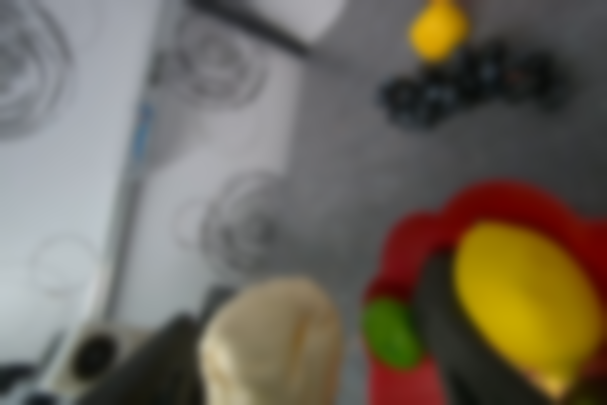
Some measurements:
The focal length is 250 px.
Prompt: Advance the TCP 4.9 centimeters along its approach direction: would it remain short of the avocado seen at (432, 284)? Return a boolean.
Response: True

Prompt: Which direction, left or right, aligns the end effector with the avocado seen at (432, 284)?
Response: right

